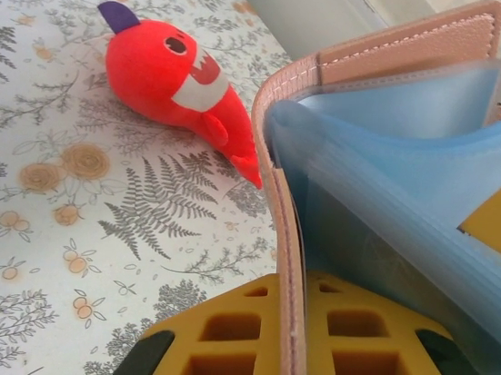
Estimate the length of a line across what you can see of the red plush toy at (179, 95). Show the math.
Physical size ≈ 9.0 cm
Edges: (163, 122), (207, 52)
Size in pixels = √((207 - 163)² + (122 - 52)²) = 83 px
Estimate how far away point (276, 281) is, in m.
0.086
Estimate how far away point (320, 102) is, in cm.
10.1
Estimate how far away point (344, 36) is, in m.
0.765
